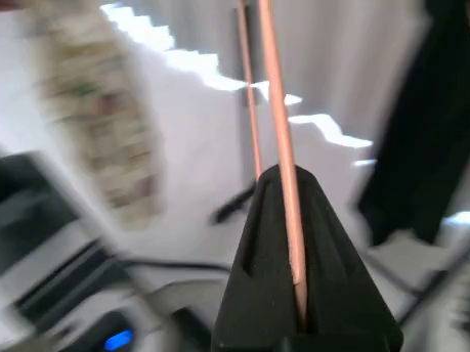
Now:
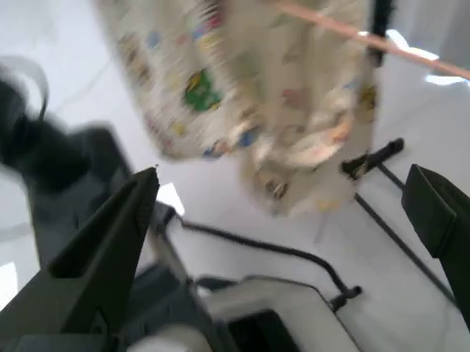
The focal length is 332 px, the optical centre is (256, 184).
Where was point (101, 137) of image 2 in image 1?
[23, 163]
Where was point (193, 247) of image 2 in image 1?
hidden
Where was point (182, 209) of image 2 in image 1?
hidden
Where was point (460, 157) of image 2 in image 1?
[319, 168]
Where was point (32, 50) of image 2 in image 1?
out of view
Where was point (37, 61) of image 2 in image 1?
out of view
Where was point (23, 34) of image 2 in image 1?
out of view
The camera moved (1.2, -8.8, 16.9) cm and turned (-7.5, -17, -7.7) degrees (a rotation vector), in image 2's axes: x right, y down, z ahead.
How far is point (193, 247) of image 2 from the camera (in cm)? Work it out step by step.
In image 1: hidden, so can't triangulate
Depth by eye ≈ 112.7 cm
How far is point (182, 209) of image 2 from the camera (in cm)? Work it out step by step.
In image 1: hidden, so can't triangulate
Depth by eye ≈ 119.8 cm
